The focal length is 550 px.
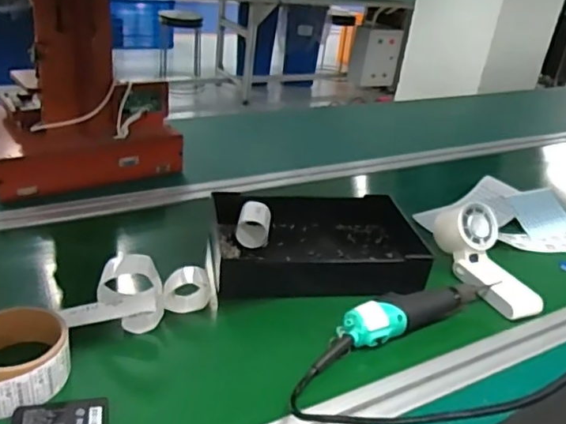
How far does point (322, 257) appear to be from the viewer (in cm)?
69.7

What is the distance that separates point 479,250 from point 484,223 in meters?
0.037

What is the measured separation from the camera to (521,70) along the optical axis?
101.71 inches

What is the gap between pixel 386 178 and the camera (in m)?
2.136

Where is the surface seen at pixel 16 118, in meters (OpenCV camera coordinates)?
(-0.387, -0.136, 0.807)

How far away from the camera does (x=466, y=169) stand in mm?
2025

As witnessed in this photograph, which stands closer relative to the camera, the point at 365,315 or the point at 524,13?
the point at 365,315

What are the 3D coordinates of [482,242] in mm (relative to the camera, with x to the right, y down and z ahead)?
(254, 39, 704)

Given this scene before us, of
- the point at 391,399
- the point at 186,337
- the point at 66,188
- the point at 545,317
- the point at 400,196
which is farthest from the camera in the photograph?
the point at 400,196

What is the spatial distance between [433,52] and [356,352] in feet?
7.844

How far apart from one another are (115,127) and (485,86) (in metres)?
2.084

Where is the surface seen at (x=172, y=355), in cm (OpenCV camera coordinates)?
(-11.0, 14.4, 55.4)

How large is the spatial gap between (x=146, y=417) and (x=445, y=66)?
8.188 ft

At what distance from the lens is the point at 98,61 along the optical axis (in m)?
0.767

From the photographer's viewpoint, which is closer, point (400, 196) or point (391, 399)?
point (391, 399)

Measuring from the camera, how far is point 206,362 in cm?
55.6

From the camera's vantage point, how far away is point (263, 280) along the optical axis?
0.659 metres

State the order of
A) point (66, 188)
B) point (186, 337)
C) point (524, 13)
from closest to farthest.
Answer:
point (186, 337)
point (66, 188)
point (524, 13)

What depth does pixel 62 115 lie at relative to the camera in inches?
31.71

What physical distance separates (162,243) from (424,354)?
45.9 centimetres

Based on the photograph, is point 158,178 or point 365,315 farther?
point 158,178

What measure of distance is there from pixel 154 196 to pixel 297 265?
0.261m

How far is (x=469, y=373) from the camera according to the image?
0.563 meters
